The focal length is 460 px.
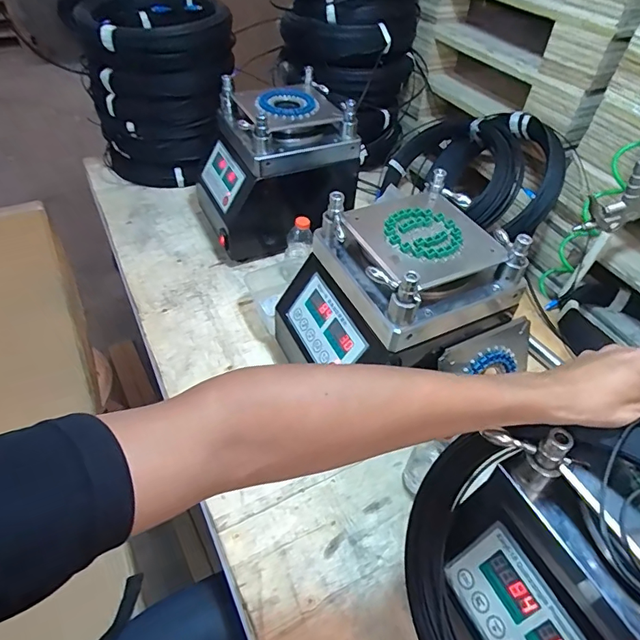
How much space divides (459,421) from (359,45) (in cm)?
100.3

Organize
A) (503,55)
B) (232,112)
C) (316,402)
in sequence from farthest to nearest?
(503,55), (232,112), (316,402)

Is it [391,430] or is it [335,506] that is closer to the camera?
[391,430]

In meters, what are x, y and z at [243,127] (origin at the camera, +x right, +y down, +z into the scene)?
(-0.133, -0.336, 0.792)

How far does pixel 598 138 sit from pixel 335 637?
92.0 cm

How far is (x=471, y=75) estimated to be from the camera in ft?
3.983

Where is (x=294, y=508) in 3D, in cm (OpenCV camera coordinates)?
(-3.3, 25.1, 62.8)

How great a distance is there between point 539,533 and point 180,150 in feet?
3.248

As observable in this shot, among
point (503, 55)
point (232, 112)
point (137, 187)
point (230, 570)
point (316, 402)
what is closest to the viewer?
point (316, 402)

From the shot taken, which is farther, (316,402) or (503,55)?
(503,55)

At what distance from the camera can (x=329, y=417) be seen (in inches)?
11.82

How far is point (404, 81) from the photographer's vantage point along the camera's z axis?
1168mm

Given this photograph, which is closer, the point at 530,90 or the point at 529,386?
the point at 529,386

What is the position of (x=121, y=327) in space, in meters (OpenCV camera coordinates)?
(-0.751, 0.024, 1.771)

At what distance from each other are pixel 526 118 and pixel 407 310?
26.86 inches

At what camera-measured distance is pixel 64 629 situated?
0.638 meters

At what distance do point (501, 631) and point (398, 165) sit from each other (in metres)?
0.946

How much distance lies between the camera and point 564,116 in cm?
90.5

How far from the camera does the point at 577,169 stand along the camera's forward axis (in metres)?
0.891

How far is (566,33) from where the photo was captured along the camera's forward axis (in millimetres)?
845

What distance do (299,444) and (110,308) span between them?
1676 mm

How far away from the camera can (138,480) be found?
24.4cm

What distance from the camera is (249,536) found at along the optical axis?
0.602 meters
